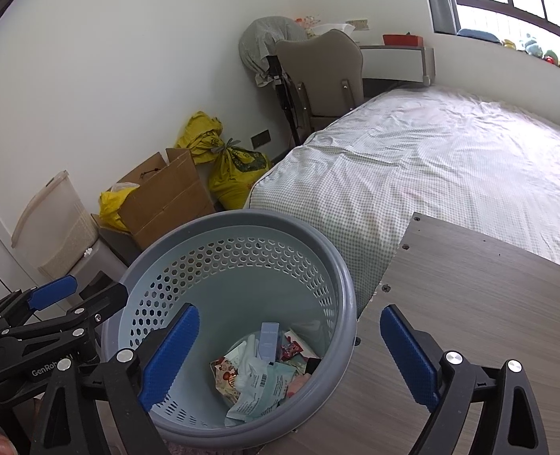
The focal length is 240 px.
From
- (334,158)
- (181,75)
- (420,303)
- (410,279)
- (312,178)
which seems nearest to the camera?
(420,303)

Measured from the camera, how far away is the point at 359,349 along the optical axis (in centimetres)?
16.9

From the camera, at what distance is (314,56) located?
95.3cm

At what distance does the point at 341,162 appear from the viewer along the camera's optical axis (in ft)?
1.85

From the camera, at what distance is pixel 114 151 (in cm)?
93.7

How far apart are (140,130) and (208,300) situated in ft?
3.47

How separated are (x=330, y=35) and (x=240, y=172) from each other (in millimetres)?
838

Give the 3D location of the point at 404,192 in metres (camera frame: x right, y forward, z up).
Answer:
(0.244, 0.434, 0.072)

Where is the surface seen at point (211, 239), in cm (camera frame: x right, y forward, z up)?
(-9.2, 31.8, -1.5)

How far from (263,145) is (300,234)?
4.940 feet

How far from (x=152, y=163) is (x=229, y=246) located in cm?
101.1

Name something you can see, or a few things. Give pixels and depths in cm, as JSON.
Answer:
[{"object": "counter", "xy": [468, 331], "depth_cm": 14.5}, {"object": "bench", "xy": [488, 310], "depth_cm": 14.9}]

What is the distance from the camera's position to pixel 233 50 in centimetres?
119.5

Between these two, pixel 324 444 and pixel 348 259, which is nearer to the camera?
pixel 324 444

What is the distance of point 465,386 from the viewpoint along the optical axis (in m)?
0.04

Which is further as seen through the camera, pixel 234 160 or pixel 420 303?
pixel 234 160

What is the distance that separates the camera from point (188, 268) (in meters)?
0.32

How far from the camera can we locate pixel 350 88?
1015mm
